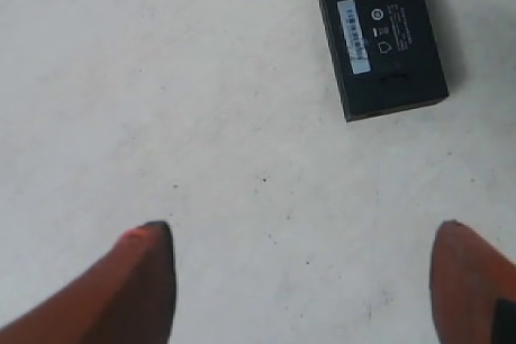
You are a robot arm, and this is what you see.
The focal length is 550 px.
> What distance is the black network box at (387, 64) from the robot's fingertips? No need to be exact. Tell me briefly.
The black network box at (387, 64) is located 18 cm from the end effector's fingertips.
